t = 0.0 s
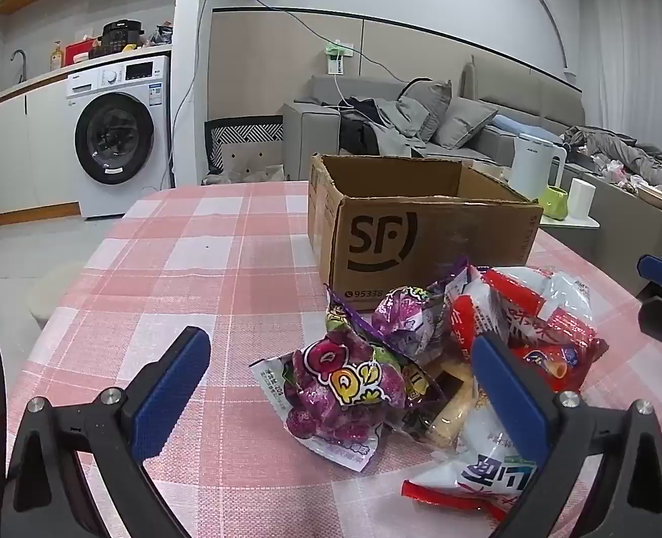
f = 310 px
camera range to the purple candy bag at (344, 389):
17.9 centimeters.
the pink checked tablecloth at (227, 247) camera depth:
43.6 centimeters.
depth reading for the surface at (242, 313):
31.8 centimeters.
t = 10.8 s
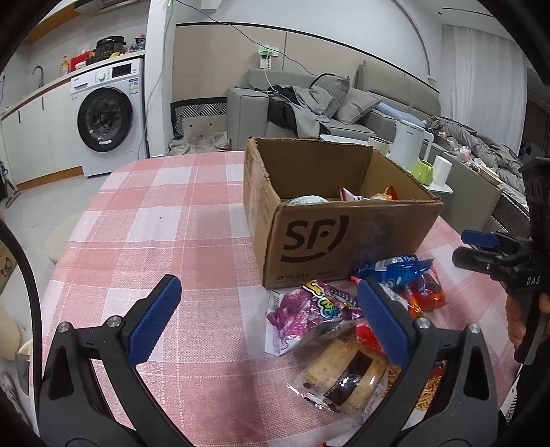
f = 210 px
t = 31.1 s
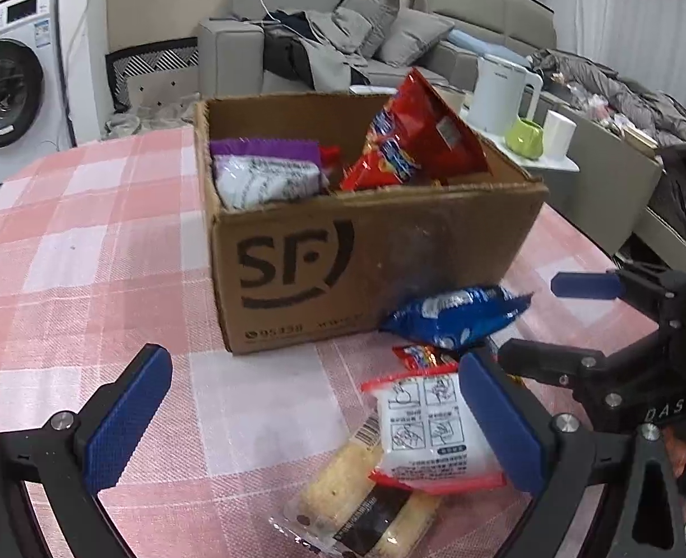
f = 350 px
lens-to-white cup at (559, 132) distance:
98.0 centimeters.
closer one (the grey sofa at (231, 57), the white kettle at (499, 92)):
The white kettle.
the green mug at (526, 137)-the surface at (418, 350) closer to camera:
The surface at (418, 350).
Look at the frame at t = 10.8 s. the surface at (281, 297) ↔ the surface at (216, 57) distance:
250.6 centimeters.
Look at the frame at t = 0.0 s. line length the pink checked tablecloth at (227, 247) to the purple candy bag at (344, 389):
31.9 centimeters.
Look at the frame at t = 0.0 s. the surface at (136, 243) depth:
42.6 centimeters.
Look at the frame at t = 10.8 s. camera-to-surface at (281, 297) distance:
23.9 centimeters.
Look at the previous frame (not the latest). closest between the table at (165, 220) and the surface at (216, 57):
The table at (165, 220).
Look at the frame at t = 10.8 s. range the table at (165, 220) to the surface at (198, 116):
226.4 centimeters.
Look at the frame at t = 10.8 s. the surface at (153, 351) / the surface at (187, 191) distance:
32.0 centimeters.
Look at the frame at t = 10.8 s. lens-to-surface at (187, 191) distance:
41.4 centimeters.
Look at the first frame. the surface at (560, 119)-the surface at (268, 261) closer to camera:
The surface at (268, 261).
